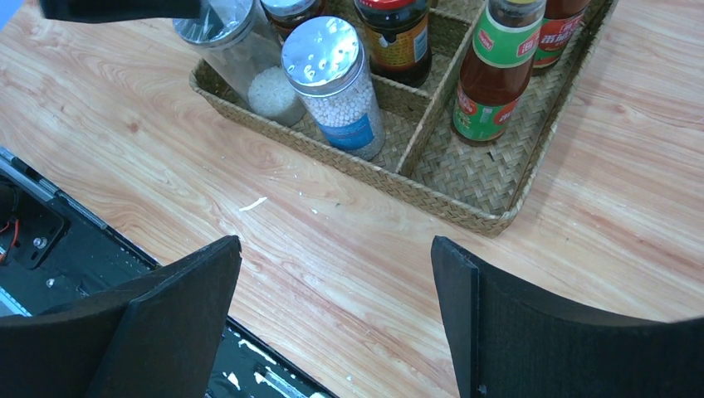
Operator: Along the approach direction, how far must the gripper still advance to reach the white-lidded jar at (324, 57)? (in centimetres)
Robot: 14.7 centimeters in the pointing direction.
Operator: What's the camera's distance to the woven tray at (462, 182)? (in centimetres)
Robot: Approximately 35.2 centimeters.
Operator: Which way should I jog the tool to line it up with the woven tray at (462, 182), left or right?
Robot: The woven tray at (462, 182)? right.
Operator: Relative to the gripper, how far over to the left or right is the white-lidded jar at (324, 57)? (in centimetres)
Robot: Looks like 1.1 centimeters to the left.
